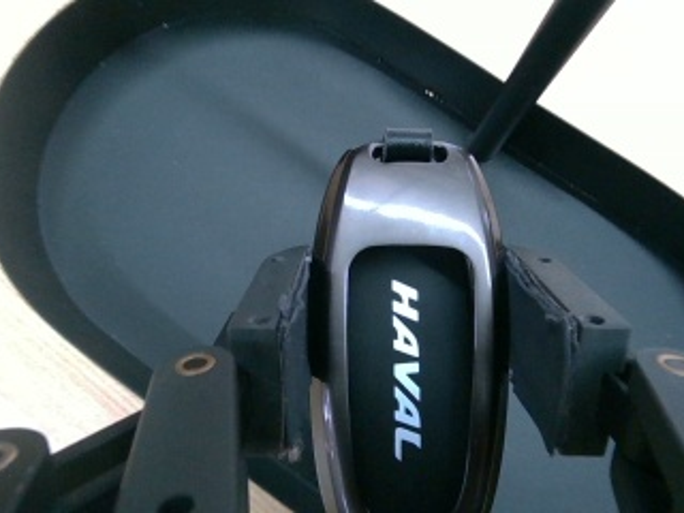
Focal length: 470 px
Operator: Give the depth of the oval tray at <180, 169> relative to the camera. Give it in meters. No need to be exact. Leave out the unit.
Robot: 0.19
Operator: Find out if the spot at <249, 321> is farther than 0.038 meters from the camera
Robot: yes
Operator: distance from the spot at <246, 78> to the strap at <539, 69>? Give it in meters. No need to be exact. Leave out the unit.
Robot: 0.12
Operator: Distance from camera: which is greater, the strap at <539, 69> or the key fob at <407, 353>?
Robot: strap
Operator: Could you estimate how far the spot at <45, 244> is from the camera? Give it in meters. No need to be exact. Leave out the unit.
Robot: 0.18
